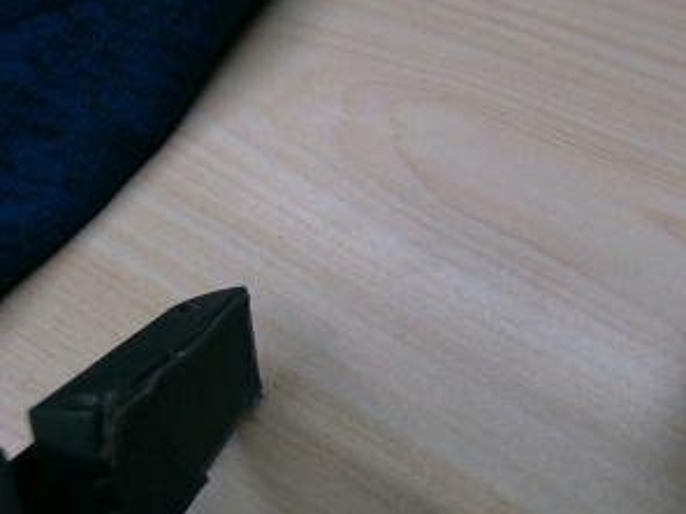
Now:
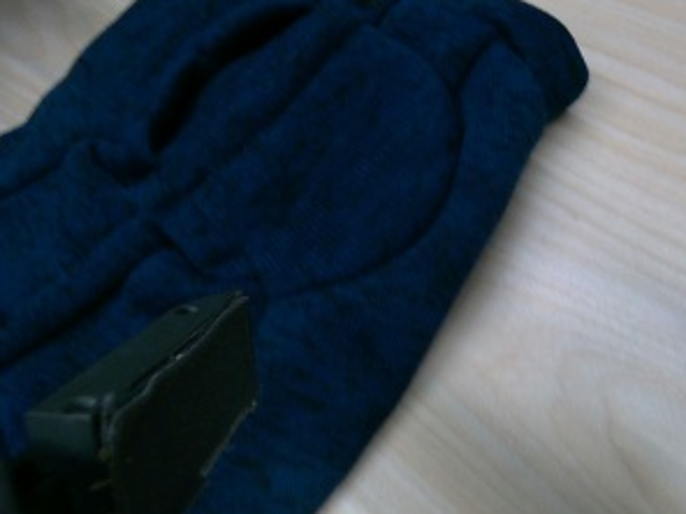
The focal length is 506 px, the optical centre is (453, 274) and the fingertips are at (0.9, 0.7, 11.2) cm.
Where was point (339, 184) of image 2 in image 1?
out of view
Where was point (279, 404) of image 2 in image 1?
[1, 132]
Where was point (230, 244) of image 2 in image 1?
out of view
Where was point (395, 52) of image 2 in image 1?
out of view
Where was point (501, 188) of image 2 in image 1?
out of view
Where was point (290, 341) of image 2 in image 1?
[11, 61]
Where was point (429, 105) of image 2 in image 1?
out of view
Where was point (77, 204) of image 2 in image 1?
out of view
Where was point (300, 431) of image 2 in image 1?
[29, 163]
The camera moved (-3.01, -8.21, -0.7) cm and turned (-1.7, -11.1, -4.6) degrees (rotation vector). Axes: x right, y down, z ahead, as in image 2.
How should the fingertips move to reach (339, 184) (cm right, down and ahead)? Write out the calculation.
Match in image 1: out of view, so can't triangulate
Estimated depth: about 16.5 cm
Right of the camera = (x - centre x) * depth / focal length = (339 - 453) * 16.5 / 506 = -3.7 cm
Down from the camera = (y - centre y) * depth / focal length = (184 - 274) * 16.5 / 506 = -2.9 cm
Offset = (right, down, depth) - fingertips = (-3.7, -2.9, 16.5) - (0.9, 0.7, 11.2) = (-4.6, -3.6, 5.3) cm
Would the fingertips close on that exact spot? no
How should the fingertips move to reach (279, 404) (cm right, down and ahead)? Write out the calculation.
Match in image 1: (1, 132)
Lens distortion: small
Corrected for the turn = (1, 132) rotated by (1.7, 11.1, 4.6) degrees = (161, 108)
Disparity in y = 108 - 404 = -296 px
Pixels from centre = 108 - 274 = -166 px
Depth = (focal length * move down - pixels from centre * move ahead) / disparity = (506 * (-8.21) - (-166) * (-0.7)) / (-296) = (-4154.26 - 116.2) / (-296) = -4270.46 / (-296) = 14.4 cm
Right of the camera = (x - centre x) * depth / focal length = (279 - 453) * 14.4 / 506 = -5.0 cm
Down from the camera = (y - centre y) * depth / focal length = (404 - 274) * 14.4 / 506 = 3.7 cm
Offset = (right, down, depth) - fingertips = (-5.0, 3.7, 14.4) - (0.9, 0.7, 11.2) = (-5.9, 3.0, 3.2) cm
Would the fingertips close on that exact spot? no
